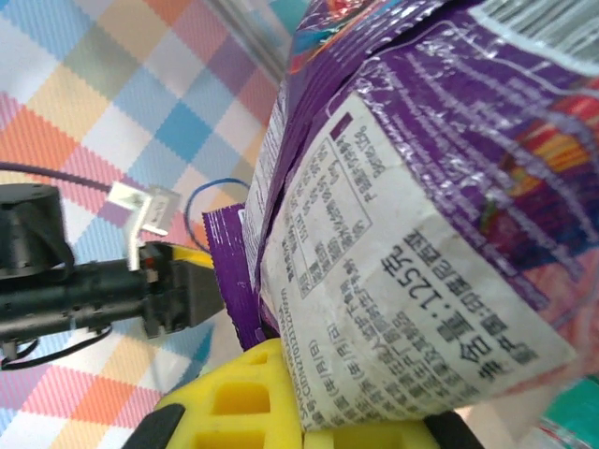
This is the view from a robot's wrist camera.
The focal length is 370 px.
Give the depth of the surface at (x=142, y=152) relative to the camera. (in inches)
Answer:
26.6 inches
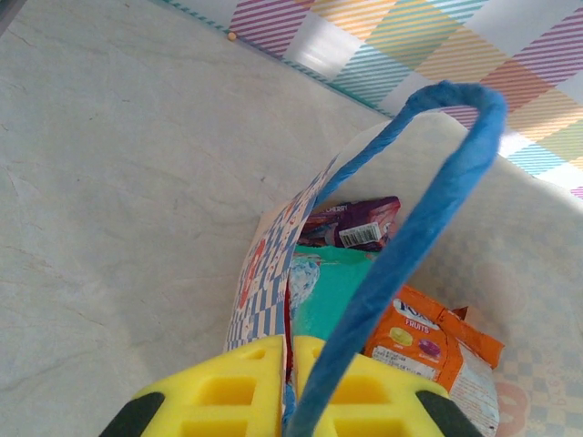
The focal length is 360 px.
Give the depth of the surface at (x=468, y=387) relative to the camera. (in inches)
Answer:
10.6 inches
